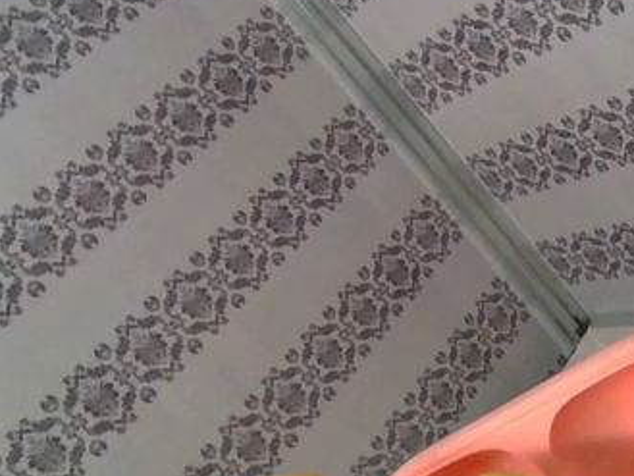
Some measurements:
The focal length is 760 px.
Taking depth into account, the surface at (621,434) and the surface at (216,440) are 66 cm apart.
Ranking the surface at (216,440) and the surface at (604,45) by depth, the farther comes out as the surface at (216,440).
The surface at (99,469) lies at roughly 68 cm from the camera.
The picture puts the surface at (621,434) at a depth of 10 cm.
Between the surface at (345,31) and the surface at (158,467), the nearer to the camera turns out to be the surface at (158,467).
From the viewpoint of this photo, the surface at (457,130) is 82 cm away.
